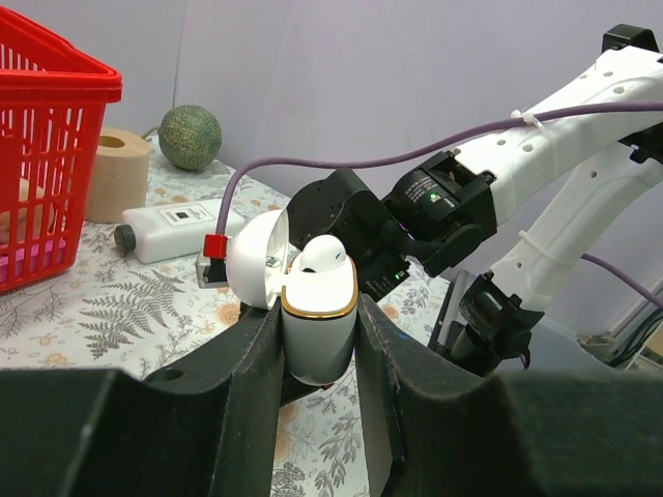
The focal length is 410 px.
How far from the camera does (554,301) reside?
30.19 inches

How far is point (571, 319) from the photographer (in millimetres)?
767

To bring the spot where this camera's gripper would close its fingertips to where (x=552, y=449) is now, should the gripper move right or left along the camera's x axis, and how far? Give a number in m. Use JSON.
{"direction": "right", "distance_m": 0.019}

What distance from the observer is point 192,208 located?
23.81 inches

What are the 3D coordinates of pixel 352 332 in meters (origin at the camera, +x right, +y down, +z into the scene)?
(0.009, 0.024, 0.119)

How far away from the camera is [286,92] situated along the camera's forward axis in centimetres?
82.1

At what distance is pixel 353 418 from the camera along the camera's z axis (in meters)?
0.441

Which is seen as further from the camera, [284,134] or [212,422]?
[284,134]

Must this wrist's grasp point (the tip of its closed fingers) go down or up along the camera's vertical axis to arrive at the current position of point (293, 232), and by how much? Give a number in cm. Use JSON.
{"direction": "up", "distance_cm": 3.2}

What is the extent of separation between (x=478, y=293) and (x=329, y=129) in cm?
46.7

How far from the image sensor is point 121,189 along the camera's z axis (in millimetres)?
564

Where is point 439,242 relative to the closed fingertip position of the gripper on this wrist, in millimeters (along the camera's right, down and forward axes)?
(91, -25, 163)

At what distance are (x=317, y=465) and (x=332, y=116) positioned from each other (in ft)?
2.063

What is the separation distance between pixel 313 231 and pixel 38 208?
301mm

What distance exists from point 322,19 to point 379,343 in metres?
0.787

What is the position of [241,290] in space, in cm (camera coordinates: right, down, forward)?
(-2.3, 1.1, 11.3)

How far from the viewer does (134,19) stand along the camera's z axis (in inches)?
29.64

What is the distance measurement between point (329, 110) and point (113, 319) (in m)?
0.555

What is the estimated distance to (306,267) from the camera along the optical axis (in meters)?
0.135

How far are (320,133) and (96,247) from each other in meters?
0.474

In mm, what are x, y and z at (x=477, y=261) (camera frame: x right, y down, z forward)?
(304, 18, 803)

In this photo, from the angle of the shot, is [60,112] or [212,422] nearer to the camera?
[212,422]

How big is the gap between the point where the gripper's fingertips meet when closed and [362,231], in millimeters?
154

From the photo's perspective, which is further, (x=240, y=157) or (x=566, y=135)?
(x=240, y=157)

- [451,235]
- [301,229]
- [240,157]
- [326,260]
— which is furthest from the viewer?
[240,157]

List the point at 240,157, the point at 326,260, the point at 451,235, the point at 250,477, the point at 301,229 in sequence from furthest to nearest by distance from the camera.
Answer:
the point at 240,157
the point at 451,235
the point at 301,229
the point at 326,260
the point at 250,477

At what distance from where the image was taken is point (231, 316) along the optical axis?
0.511m
